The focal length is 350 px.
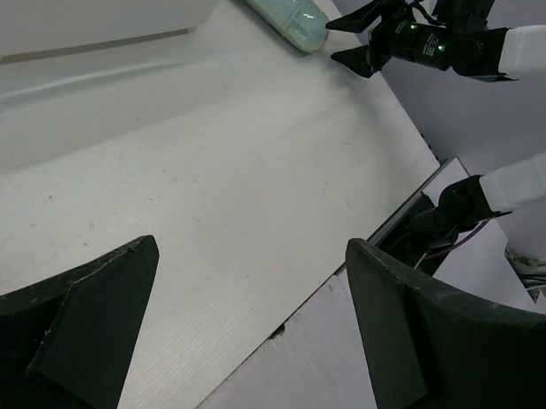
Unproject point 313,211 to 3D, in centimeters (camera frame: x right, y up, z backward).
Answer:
(5.7, -1.1, -49.6)

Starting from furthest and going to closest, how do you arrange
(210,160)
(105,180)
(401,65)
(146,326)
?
(401,65)
(210,160)
(105,180)
(146,326)

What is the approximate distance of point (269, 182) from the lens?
47.1 centimetres

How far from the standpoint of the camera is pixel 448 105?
736 mm

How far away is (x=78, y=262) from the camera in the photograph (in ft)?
1.028

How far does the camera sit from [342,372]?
0.431 metres

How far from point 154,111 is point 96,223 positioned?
0.508 feet

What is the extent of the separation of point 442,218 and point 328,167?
0.185 meters

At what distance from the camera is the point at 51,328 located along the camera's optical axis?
7.7 cm

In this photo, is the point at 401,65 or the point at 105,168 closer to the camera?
the point at 105,168

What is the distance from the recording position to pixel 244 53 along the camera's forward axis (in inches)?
20.91

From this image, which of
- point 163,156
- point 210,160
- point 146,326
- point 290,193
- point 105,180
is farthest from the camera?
point 290,193

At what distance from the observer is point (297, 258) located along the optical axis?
0.453 meters

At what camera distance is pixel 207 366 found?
0.346m

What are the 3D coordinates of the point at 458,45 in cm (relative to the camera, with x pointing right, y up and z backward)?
(26.0, 22.4, -49.1)

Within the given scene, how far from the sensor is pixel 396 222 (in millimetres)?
580

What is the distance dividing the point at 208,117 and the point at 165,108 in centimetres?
5.7

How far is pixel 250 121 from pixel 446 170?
0.475 meters

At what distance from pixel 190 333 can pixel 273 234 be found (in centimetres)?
15.9

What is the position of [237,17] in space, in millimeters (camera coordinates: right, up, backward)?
(-57, 300, -550)

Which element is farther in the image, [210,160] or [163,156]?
[210,160]

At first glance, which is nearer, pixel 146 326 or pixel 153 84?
pixel 146 326

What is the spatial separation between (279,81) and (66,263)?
0.401 m
